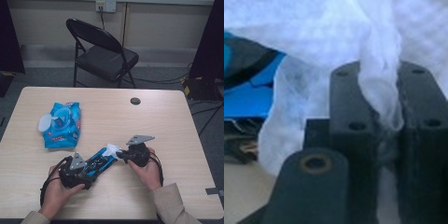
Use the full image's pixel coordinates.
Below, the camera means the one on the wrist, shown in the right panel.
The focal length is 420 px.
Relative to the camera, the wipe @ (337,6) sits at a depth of 9.7cm.
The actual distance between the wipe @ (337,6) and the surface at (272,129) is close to 3.3cm.
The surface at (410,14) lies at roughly 9.9cm from the camera.
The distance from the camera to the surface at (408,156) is 7.8cm.
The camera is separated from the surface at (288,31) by 9.6cm.
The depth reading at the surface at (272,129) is 9.8cm.
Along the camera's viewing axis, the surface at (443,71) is 10.2cm out.
